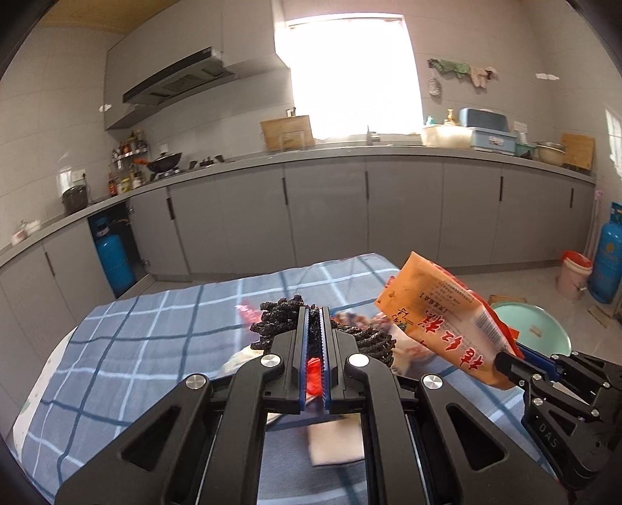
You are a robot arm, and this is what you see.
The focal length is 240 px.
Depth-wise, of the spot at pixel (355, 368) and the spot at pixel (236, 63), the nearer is the spot at pixel (355, 368).
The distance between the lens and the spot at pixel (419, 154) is 105.4cm.
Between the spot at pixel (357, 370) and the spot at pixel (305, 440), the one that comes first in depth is the spot at pixel (357, 370).
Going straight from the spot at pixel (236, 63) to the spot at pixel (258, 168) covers 79.9cm.
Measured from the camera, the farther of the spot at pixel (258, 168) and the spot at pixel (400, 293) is the spot at pixel (258, 168).
